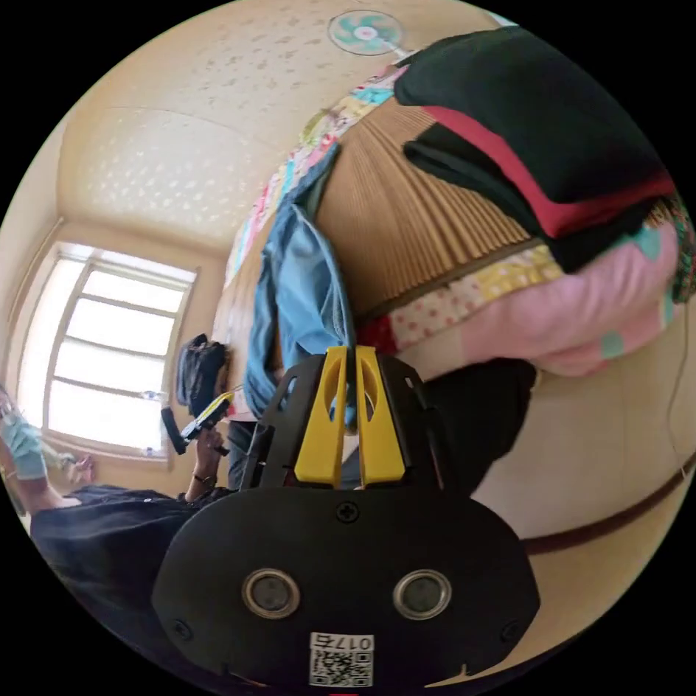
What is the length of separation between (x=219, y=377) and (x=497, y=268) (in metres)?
0.942

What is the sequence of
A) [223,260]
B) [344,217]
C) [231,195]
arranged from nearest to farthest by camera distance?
[344,217] → [231,195] → [223,260]

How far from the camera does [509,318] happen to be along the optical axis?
15.6 cm

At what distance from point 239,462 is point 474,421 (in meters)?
0.661

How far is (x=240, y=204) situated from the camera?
4.703 feet

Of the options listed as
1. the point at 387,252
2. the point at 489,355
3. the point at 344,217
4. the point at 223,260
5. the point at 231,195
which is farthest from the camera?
the point at 223,260

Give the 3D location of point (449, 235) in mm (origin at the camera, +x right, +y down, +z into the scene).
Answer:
(120, -134, 210)

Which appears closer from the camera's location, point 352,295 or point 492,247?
point 492,247

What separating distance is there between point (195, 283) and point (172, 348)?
2.219ft

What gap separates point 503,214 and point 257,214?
5.061 ft

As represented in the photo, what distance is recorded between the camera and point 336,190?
0.438 meters

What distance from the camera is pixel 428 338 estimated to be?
0.216 metres

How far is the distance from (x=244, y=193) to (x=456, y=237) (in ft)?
6.266

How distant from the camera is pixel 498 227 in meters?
0.169

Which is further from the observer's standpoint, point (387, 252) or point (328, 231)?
point (328, 231)

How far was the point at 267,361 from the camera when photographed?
19.07 inches

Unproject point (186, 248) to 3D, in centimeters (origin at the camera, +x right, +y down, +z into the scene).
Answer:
(-171.7, -107.5, 166.4)

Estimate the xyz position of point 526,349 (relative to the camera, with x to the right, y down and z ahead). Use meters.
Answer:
(0.169, 0.000, 0.154)

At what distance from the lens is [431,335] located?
8.41 inches

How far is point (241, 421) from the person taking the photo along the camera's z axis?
2.148 ft

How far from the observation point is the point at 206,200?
1.295 meters

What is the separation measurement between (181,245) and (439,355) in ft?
8.494

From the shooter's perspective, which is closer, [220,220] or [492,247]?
[492,247]
